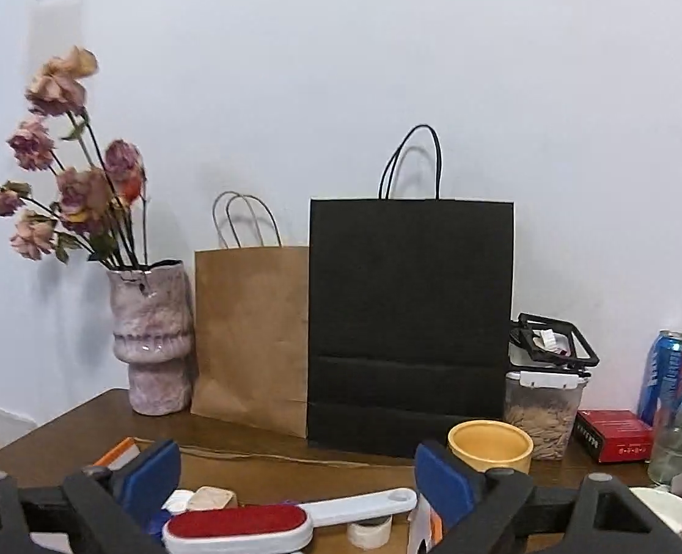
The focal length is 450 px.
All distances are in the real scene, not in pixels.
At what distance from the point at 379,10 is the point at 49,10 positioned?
0.764 meters

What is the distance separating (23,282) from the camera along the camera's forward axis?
86.1 cm

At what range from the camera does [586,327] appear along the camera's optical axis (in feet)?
1.952

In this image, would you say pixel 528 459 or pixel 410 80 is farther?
pixel 410 80

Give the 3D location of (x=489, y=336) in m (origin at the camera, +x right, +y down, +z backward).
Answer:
(0.177, 0.066, -0.519)

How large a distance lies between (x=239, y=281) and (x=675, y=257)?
660 mm

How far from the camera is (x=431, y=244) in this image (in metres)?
0.532

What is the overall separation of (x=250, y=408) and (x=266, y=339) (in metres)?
0.109

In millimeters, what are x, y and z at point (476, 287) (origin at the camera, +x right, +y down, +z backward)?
(159, 10, -520)

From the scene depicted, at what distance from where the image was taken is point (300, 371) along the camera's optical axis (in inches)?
24.38

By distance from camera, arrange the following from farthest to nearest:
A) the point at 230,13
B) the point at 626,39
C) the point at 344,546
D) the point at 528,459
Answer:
the point at 230,13, the point at 626,39, the point at 528,459, the point at 344,546

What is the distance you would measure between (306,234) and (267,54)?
0.985 feet

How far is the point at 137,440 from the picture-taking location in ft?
1.465

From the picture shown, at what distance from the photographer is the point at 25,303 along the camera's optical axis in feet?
2.845

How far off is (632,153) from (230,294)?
63.7cm

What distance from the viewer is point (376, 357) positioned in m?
0.561

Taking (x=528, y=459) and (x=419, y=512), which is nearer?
(x=419, y=512)

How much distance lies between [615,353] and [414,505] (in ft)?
1.347

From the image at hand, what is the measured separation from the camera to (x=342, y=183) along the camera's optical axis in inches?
25.92

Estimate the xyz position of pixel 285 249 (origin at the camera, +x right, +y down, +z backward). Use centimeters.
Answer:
(-7.8, -3.9, -63.6)

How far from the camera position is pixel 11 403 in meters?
0.940

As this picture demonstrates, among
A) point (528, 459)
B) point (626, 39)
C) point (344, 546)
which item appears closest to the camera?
point (344, 546)

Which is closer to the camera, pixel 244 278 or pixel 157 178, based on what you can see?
pixel 244 278
